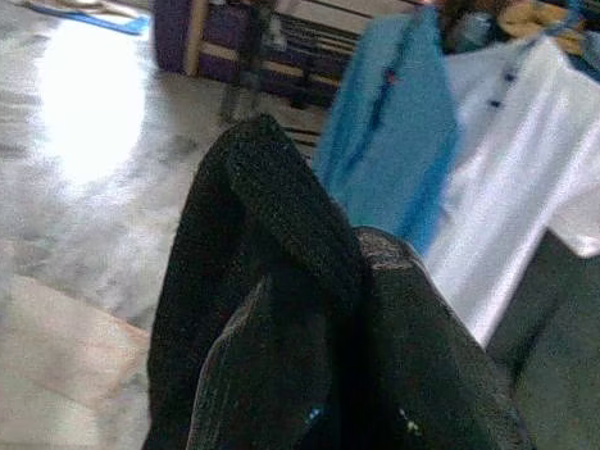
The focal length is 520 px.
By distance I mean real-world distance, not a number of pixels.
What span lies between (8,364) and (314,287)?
1010 mm

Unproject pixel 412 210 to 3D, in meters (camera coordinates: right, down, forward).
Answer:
(0.148, -0.019, 0.689)

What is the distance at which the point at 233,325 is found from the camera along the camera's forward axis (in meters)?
0.07

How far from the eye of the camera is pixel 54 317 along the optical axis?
1.01 meters

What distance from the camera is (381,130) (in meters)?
0.75

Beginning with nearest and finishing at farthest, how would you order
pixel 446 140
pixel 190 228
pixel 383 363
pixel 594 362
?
pixel 383 363, pixel 190 228, pixel 446 140, pixel 594 362

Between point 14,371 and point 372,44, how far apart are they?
80.5 centimetres

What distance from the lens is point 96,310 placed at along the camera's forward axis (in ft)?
3.44

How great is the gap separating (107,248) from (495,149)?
86.8cm

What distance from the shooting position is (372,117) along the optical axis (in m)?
0.77

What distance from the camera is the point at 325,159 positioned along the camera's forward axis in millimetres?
903

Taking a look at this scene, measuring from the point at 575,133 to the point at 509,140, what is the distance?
0.08 metres

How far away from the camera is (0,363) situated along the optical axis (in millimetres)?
906

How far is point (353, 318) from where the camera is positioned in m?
0.07

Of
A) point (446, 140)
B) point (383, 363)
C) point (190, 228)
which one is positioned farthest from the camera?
point (446, 140)

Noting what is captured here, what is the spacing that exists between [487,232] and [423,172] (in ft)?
0.69

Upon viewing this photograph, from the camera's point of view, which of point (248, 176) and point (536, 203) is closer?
point (248, 176)

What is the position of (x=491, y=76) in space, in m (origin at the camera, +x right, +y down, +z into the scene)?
(0.278, -0.215, 0.753)

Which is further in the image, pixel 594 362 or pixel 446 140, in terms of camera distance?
pixel 594 362

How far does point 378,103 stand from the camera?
0.76m

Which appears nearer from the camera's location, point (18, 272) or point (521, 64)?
point (521, 64)

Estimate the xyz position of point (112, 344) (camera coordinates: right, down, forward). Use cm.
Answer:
(-35.7, 22.7, 100.0)
